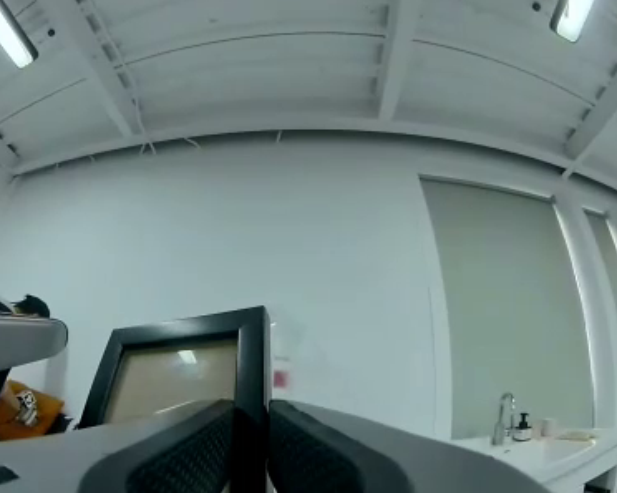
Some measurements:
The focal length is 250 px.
Operator: distance from camera to the surface at (390,266), in centimetres? Roughly is fine. Spell it out.
Robot: One hundred thirty-seven centimetres.
Operator: Which is nearer to us in this shot, the surface at (412,126) or the surface at (453,337)?
Robot: The surface at (453,337).
Operator: The surface at (427,384) is less than 80 centimetres from camera, true? (Y/N)
Robot: N.
Operator: Could you work out the distance between the surface at (390,266) and the surface at (350,62), in centimetres? Roughly is fine. Spell it out.
Robot: One hundred thirty-one centimetres.
Operator: Estimate the real-world distance between the surface at (412,126) and the surface at (408,344). [centimetres] Roughly is fine. Spell it out.
Robot: One hundred forty-two centimetres.
Operator: what depth is the surface at (408,344) at
[centimetres] Roughly is fine. Spell it out.
Robot: One hundred seventeen centimetres.
